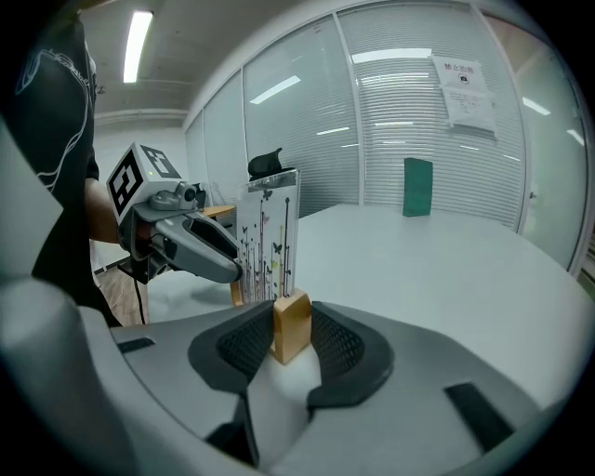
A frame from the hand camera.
Is point (269, 197) in excess of 0.14 meters from the lens?
Answer:
no
the depth at point (212, 124), in m? Just the number.
Answer:
1.562
What's the distance from my viewpoint to the wooden base bar at (290, 325), in m? Just the number.
Answer:
0.100
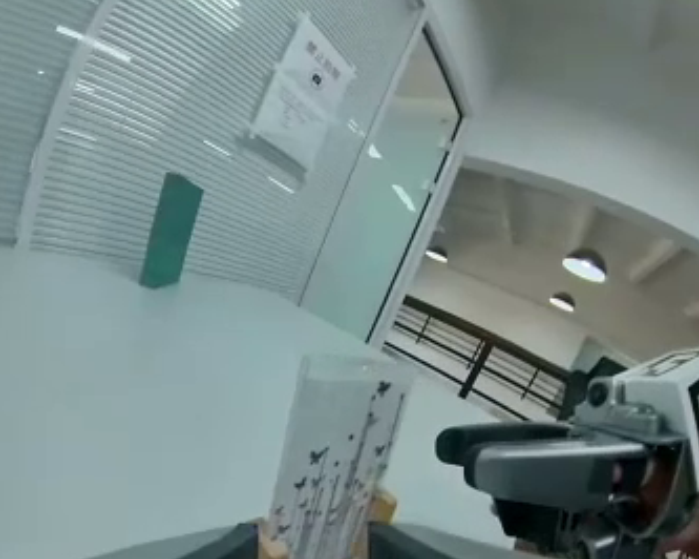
Is point (139, 494) in excess of 0.3 meters from the lens?
Answer:
no
the depth at point (318, 215), in m? Just the number.
Answer:
1.443
What's the distance from my viewpoint to point (124, 515), in m? Just the number.
Answer:
0.131
